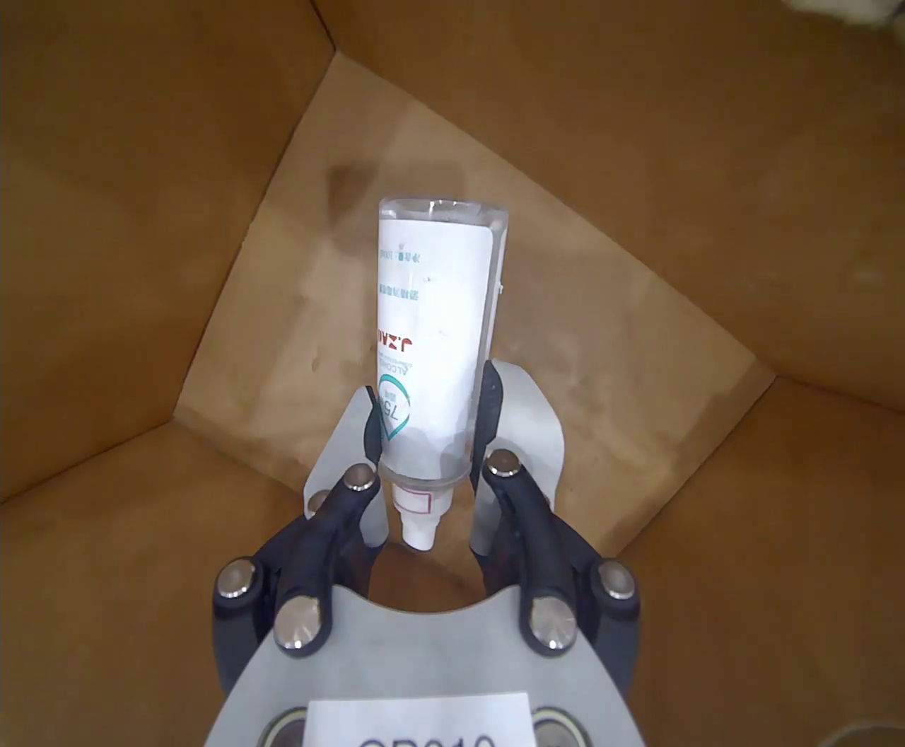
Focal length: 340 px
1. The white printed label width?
3.2 cm.
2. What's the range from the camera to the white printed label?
9.3 cm.
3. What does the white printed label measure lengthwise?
7.7 cm.
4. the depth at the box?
11.0 cm.
